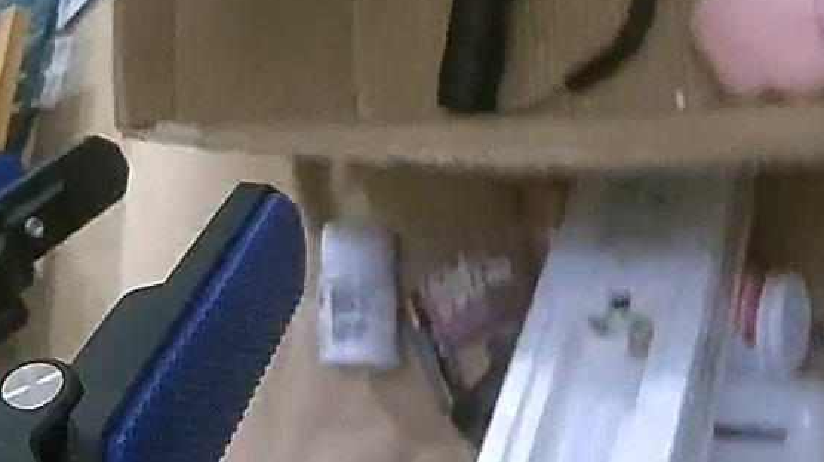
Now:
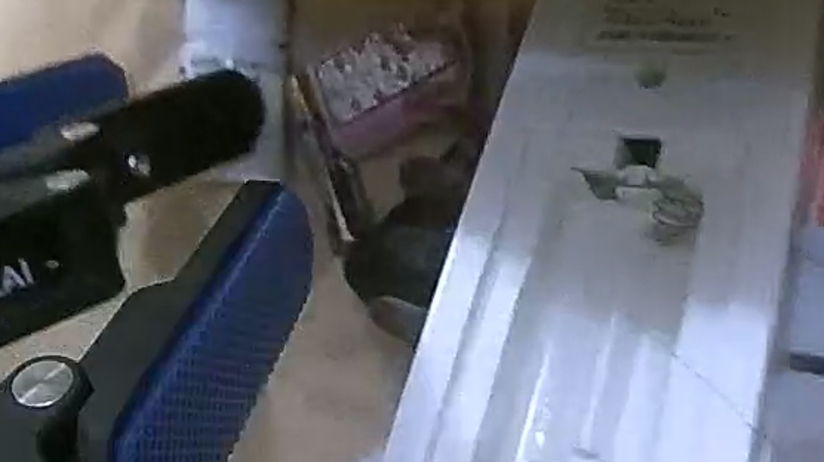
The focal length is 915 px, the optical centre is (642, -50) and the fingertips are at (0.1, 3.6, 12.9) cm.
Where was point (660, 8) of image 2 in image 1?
[630, 220]
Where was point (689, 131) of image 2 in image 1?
[647, 285]
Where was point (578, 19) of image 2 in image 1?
[585, 231]
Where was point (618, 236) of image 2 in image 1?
[613, 355]
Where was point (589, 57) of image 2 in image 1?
[590, 251]
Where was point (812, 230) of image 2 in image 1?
[737, 342]
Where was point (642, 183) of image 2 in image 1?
[621, 320]
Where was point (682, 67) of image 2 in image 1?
[645, 250]
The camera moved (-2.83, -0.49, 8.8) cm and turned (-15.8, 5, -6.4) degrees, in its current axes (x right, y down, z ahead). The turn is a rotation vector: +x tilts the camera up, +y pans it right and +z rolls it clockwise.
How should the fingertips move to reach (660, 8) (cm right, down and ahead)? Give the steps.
In image 1: (630, 220)
Lens distortion: small
Corrected for the turn = (630, 220) rotated by (15.8, -5, 6.4) degrees = (536, -46)
Parallax in x = 536 - 660 = -124 px
Pixels from centre = 536 - 642 = -106 px
Depth = (focal length * move right - pixels from centre * move ahead) / parallax = (915 * (-2.83) - (-106) * 8.8) / (-124) = (-2589.45 - (-932.8)) / (-124) = -1656.65 / (-124) = 13.4 cm
Right of the camera = (x - centre x) * depth / focal length = (660 - 642) * 13.4 / 915 = 0.3 cm
Down from the camera = (y - centre y) * depth / focal length = (8 - (-50)) * 13.4 / 915 = 0.8 cm
From the fingertips = (right, down, depth) - fingertips = (0.3, 0.8, 13.4) - (0.1, 3.6, 12.9) = (0.2, -2.8, 0.5) cm
Between the fingers? no
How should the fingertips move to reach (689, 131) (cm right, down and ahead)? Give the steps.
In image 1: (647, 285)
Lens distortion: small
Corrected for the turn = (647, 285) rotated by (15.8, -5, 6.4) degrees = (547, 14)
Parallax in x = 547 - 689 = -142 px
Pixels from centre = 547 - 642 = -95 px
Depth = (focal length * move right - pixels from centre * move ahead) / parallax = (915 * (-2.83) - (-95) * 8.8) / (-142) = (-2589.45 - (-836)) / (-142) = -1753.45 / (-142) = 12.3 cm
Right of the camera = (x - centre x) * depth / focal length = (689 - 642) * 12.3 / 915 = 0.6 cm
Down from the camera = (y - centre y) * depth / focal length = (131 - (-50)) * 12.3 / 915 = 2.4 cm
From the fingertips = (right, down, depth) - fingertips = (0.6, 2.4, 12.3) - (0.1, 3.6, 12.9) = (0.5, -1.2, -0.6) cm
Between the fingers? maybe
